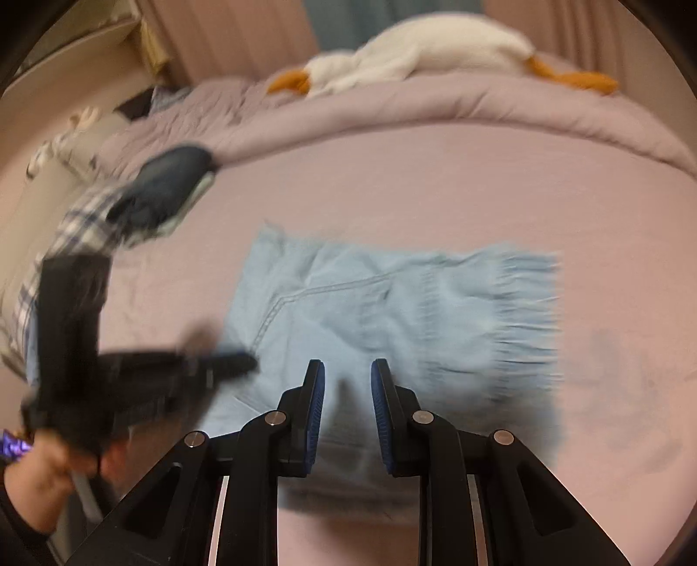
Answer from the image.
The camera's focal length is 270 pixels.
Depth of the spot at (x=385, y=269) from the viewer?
21.1 centimeters.
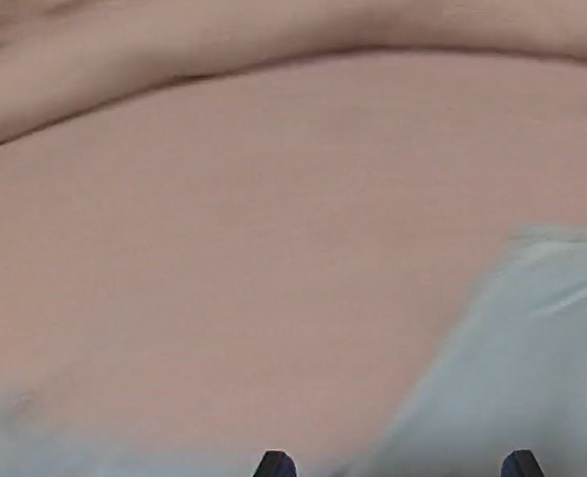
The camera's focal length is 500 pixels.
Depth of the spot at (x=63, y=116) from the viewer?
40.9 centimeters.
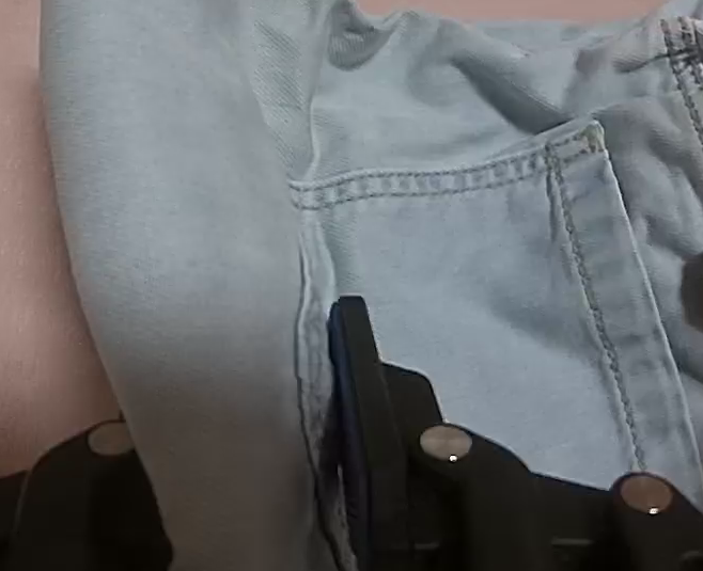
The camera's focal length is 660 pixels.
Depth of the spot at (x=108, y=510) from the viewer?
7.7 centimeters.
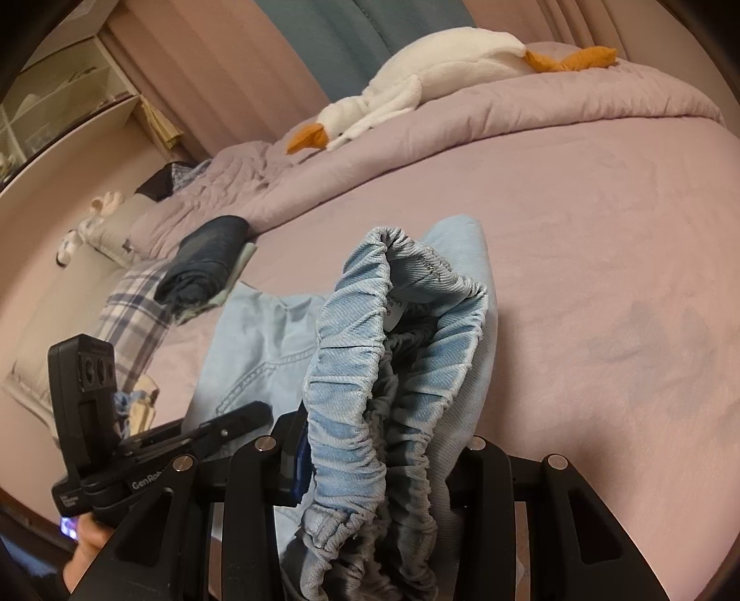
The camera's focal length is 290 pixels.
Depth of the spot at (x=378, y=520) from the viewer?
6.6 centimeters.
